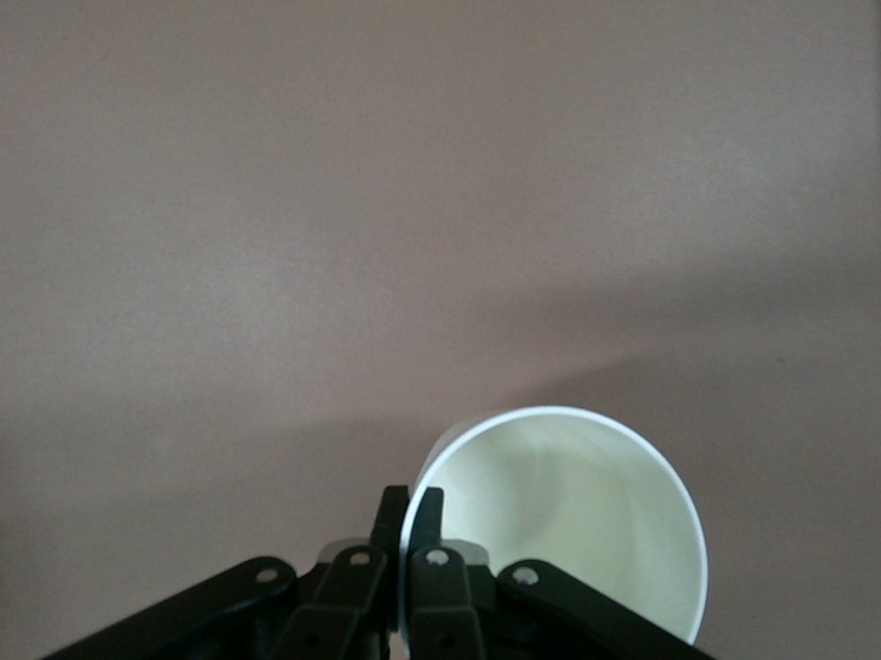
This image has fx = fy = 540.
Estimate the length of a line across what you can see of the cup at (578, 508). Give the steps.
Actual size ≈ 7.3 cm
Opposite edges: (426, 462), (704, 546)
Size in pixels = √((704 − 426)² + (546 − 462)²) = 290 px
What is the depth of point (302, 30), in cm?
27.7
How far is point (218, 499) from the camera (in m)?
0.29
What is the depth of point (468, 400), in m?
0.29
